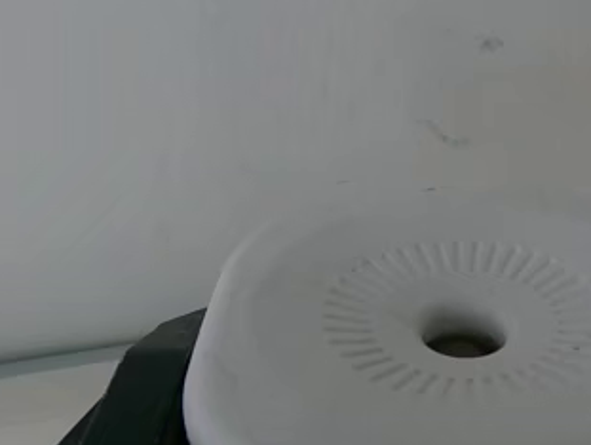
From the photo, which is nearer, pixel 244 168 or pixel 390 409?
pixel 390 409

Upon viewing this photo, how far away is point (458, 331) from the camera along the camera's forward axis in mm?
78

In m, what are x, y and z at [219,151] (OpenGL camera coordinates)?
(-0.022, 0.021, -0.229)

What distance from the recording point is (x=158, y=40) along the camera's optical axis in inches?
8.07

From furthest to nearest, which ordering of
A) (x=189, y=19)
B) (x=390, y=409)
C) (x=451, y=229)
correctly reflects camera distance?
(x=189, y=19) → (x=451, y=229) → (x=390, y=409)

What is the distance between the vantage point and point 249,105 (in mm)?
221

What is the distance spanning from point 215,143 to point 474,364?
16.8 centimetres

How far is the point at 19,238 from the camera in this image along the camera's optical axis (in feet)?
0.761

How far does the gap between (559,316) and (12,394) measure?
206mm

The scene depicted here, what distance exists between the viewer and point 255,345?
7.0 cm

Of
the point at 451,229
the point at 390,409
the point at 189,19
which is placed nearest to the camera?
the point at 390,409

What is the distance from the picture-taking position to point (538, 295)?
0.076 m

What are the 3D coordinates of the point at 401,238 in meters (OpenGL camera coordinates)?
(0.012, -0.002, -0.085)

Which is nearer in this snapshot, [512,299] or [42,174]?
[512,299]

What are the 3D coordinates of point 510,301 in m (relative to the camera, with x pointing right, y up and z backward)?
(0.023, -0.008, -0.076)

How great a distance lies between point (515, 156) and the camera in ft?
0.810

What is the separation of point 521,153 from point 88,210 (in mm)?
141

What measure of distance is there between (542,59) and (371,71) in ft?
0.180

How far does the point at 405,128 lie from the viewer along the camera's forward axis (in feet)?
0.767

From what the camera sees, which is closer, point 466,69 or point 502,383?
point 502,383

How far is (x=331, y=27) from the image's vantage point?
8.25 inches

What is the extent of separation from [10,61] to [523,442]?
18.0 centimetres

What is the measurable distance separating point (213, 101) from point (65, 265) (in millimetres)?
71
